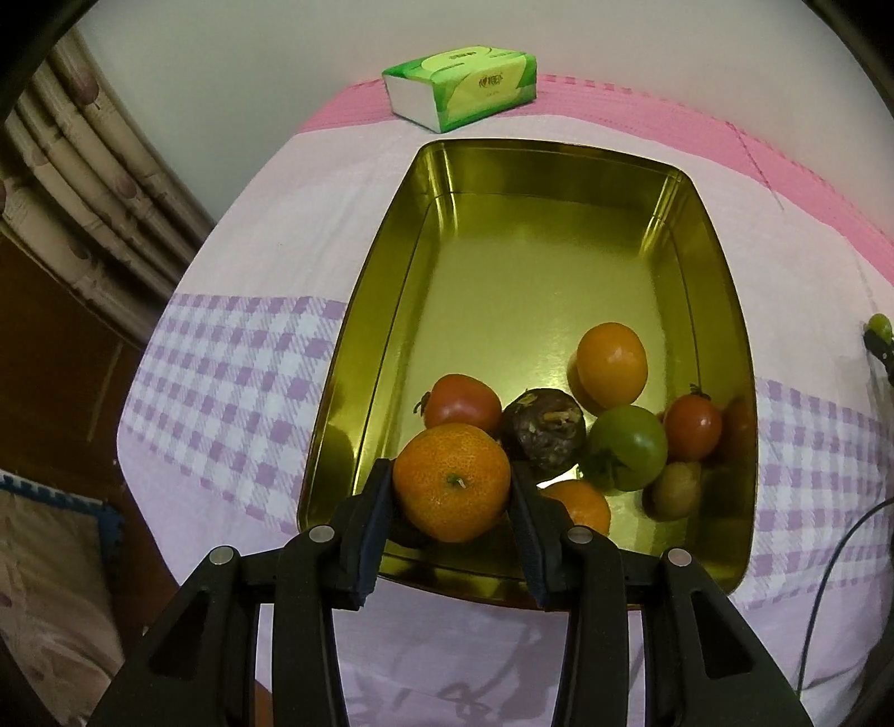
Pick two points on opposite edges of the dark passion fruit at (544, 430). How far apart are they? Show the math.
Physical size: about 3.7 cm
Endpoints: (522, 393), (567, 469)
Size in the image = sqrt((567 - 522)^2 + (469 - 393)^2) = 88 px
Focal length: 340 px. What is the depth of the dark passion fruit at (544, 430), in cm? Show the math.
Depth = focal length * physical size / size in the image = 340 * 3.7 / 88 = 14.3 cm
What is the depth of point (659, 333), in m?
0.167
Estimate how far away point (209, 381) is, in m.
0.201
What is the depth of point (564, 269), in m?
0.190
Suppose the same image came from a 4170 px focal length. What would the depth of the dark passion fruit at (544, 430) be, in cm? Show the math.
Depth = focal length * physical size / size in the image = 4170 * 3.7 / 88 = 175.3 cm
